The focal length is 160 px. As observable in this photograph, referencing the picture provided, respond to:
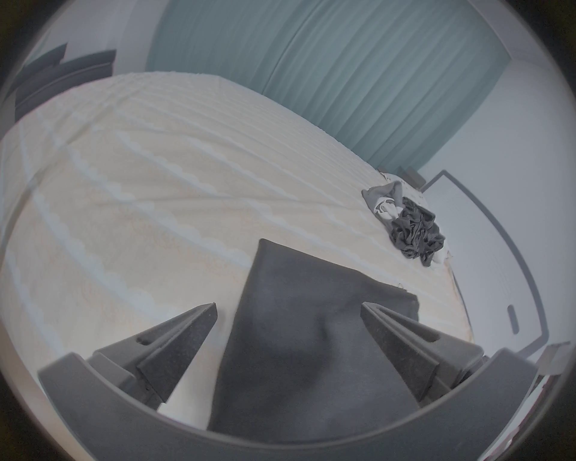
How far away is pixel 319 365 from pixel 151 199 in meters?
0.23

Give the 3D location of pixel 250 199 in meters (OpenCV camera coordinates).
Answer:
(-0.050, -0.043, 0.206)

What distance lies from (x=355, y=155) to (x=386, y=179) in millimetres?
320

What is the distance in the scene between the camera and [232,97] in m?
0.53

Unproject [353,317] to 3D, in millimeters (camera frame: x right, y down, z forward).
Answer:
(77, 101, 157)

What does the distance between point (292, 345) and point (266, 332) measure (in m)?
0.03

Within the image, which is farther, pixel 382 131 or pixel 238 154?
pixel 382 131

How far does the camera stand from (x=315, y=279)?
0.541 feet

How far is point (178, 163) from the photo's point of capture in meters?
0.18

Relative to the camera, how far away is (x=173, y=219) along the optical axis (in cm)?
13.7

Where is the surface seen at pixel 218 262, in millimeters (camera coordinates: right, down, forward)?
(-64, 30, 137)

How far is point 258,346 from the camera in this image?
0.10 metres

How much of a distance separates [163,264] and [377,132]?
1702 mm

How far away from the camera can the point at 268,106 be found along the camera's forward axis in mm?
694

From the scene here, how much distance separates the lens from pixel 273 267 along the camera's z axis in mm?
153

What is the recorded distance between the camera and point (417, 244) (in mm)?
409

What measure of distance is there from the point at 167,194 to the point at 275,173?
189 mm

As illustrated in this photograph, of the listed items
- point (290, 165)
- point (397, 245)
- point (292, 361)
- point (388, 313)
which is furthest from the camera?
point (397, 245)

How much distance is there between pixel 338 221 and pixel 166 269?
0.897 ft

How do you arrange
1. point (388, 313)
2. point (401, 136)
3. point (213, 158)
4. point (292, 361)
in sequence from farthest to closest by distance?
point (401, 136)
point (213, 158)
point (292, 361)
point (388, 313)

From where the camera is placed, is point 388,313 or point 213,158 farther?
point 213,158

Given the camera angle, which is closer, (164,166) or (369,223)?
(164,166)

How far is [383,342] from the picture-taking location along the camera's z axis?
0.06 m
